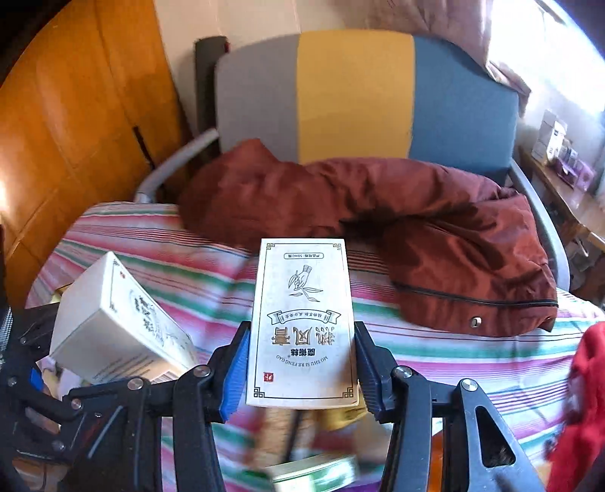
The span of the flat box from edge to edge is 5.0 cm.
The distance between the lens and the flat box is 10.8 cm.
